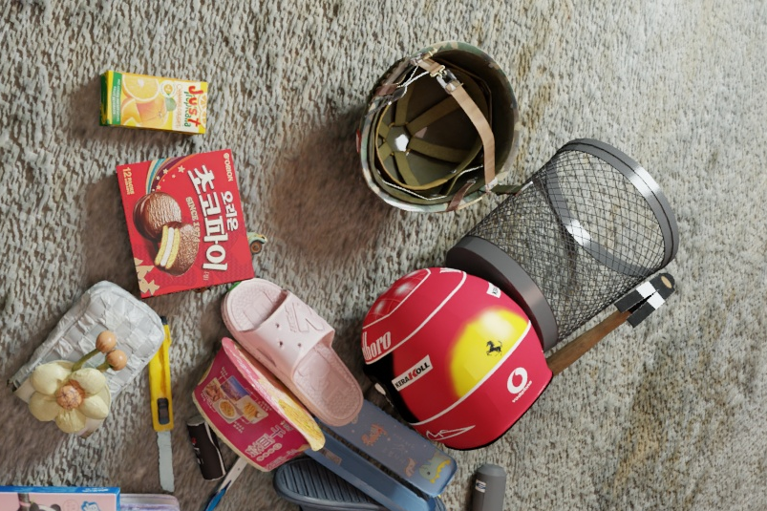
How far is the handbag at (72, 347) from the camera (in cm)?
99.4
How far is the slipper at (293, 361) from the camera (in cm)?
111.4
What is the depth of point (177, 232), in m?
1.008
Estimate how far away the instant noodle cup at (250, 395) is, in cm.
107.4
